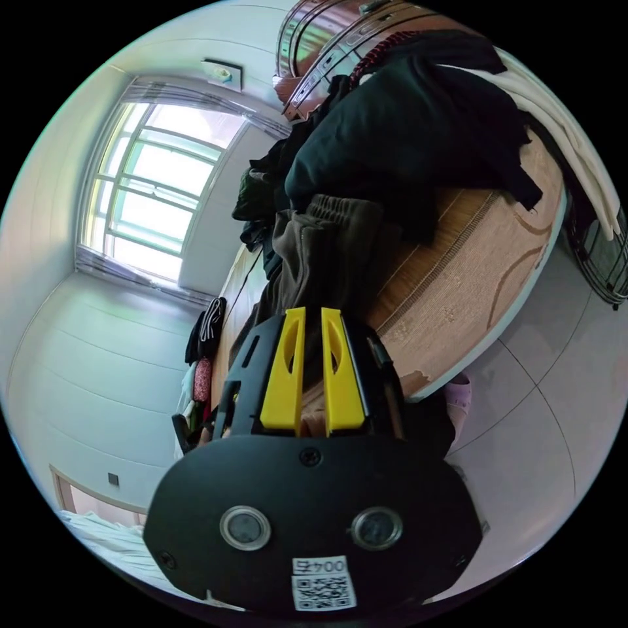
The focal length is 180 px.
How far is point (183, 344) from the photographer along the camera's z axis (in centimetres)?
238.2

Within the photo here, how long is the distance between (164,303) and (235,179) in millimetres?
2343

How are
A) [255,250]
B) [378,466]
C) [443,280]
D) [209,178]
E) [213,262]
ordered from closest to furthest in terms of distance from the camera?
[378,466] → [443,280] → [255,250] → [209,178] → [213,262]

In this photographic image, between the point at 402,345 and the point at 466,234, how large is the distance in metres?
0.18

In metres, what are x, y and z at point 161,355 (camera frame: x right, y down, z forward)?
(-2.200, 0.497, 2.024)

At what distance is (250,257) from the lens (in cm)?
111.8

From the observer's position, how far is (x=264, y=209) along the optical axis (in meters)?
0.59

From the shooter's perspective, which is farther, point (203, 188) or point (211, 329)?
point (203, 188)

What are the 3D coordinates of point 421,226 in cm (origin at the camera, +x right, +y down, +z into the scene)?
(15.6, -13.9, 22.4)

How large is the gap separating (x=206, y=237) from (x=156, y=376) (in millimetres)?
2093

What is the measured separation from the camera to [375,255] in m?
0.26

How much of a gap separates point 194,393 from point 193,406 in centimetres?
11.8

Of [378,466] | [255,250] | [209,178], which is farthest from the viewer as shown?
[209,178]

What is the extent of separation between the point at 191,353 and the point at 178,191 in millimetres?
2380

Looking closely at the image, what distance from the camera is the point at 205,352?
1.26 m

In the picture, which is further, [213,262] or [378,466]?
[213,262]

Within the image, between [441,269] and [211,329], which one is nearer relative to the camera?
[441,269]

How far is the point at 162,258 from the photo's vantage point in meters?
2.34

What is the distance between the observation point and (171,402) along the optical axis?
5.633 feet

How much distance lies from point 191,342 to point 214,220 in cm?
188.8

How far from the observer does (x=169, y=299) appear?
2656mm

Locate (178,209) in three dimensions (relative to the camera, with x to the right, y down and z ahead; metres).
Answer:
(-2.082, -1.668, 1.993)

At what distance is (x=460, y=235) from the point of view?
18.5cm
